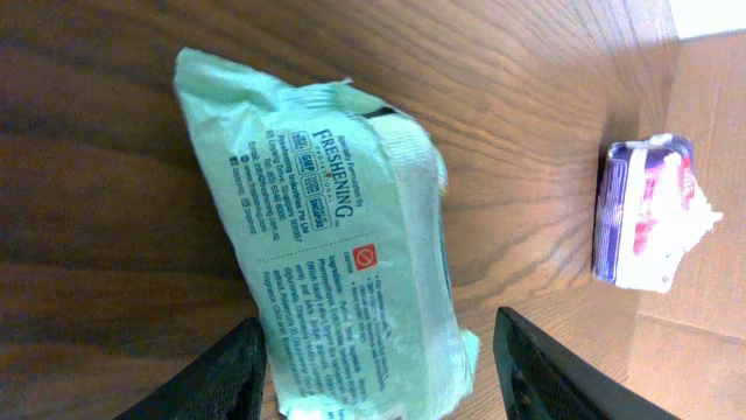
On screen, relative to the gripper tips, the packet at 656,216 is higher.
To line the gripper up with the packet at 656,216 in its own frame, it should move 23.2 cm to the right and 6.1 cm down.
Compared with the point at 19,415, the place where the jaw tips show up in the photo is higher.
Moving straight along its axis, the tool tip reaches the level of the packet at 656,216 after 20.4 cm.
